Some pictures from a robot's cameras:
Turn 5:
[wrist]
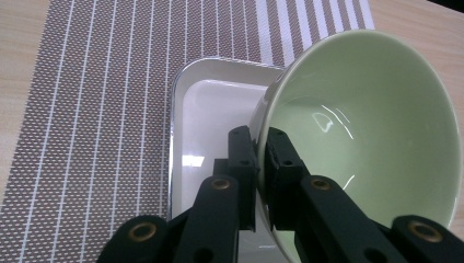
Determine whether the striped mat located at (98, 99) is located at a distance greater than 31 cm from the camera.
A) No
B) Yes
A

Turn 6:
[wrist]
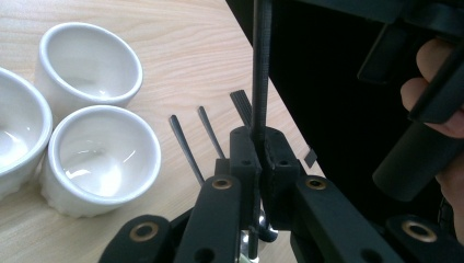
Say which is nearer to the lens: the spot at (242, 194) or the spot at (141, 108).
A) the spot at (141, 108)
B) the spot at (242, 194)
B

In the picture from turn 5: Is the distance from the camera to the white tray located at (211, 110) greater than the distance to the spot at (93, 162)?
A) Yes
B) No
A

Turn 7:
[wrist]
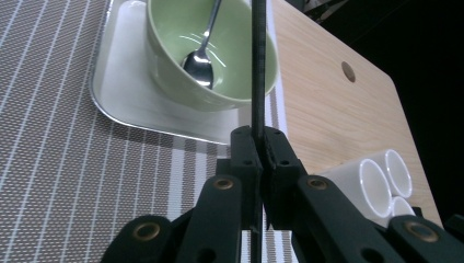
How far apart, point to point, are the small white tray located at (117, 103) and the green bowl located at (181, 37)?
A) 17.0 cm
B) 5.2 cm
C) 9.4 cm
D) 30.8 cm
C

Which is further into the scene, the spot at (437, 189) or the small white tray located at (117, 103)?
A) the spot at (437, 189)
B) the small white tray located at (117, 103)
A

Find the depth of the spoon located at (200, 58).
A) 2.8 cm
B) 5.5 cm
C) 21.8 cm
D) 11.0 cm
C

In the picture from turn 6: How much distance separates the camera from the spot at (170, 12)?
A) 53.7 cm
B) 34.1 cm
B

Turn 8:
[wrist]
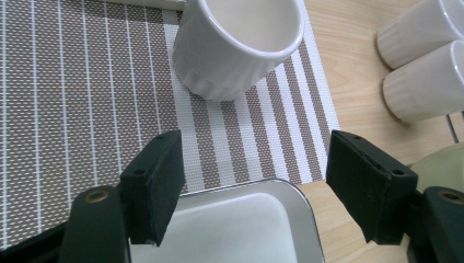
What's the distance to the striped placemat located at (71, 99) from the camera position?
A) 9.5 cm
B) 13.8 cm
B

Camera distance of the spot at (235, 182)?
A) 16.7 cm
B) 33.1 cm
A

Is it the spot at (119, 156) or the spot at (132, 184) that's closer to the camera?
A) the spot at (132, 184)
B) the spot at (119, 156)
A

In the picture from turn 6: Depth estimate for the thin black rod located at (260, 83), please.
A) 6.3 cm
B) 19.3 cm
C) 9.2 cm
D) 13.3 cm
C

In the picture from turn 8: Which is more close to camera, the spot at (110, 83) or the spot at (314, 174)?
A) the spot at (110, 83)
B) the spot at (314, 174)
A

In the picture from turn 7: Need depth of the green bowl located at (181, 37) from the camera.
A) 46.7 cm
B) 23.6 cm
B

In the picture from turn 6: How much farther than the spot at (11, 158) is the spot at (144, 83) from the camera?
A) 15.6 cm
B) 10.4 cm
B

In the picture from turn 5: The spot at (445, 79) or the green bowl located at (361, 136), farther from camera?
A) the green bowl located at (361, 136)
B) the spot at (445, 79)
B

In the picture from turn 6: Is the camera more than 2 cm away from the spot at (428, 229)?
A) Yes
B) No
A

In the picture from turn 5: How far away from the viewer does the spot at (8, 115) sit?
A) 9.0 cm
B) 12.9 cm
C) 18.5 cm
B

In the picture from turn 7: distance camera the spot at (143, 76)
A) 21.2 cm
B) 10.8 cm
A

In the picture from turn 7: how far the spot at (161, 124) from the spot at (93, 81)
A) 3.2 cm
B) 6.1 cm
B

